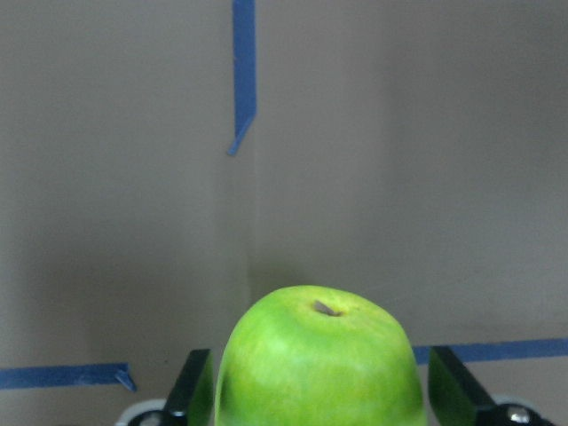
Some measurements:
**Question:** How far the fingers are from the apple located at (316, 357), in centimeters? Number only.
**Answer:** 1.4

